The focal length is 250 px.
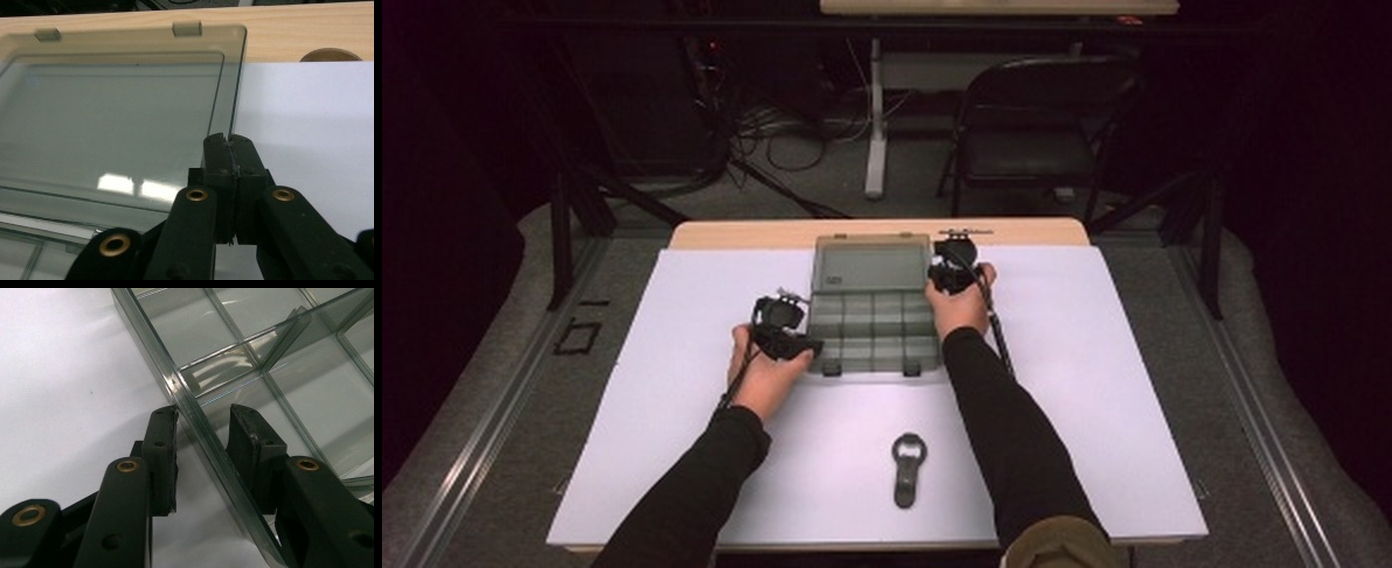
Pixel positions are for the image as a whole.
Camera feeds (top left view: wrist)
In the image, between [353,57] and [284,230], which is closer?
[284,230]

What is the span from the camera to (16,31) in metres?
0.314

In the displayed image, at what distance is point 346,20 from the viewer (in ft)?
0.687

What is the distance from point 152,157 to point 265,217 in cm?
10.1

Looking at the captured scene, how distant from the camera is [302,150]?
138 mm

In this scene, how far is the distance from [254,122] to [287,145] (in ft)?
0.080

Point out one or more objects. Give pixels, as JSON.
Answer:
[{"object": "lid", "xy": [102, 117]}]

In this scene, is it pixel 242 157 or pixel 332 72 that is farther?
pixel 332 72

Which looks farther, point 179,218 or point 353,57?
point 353,57

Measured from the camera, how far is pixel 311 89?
0.155 metres

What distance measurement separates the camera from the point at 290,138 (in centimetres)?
14.3

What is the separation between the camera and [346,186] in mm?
123

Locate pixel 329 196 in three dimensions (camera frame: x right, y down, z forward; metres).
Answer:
(0.071, 0.029, 0.123)

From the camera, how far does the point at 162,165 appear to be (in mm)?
153

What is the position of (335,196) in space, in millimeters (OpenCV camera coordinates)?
(74, 28, 122)

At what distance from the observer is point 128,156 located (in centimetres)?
16.5

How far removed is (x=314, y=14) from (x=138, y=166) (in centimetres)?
20.5

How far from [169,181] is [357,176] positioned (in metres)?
0.098
